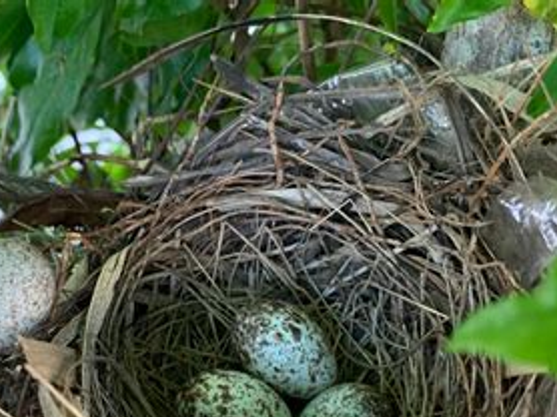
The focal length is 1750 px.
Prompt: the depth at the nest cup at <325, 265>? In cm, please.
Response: 36 cm

